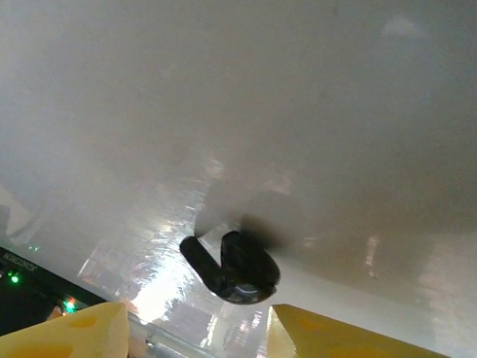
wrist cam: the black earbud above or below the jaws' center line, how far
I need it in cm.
up 1.4
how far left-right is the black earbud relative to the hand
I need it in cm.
right 1.1
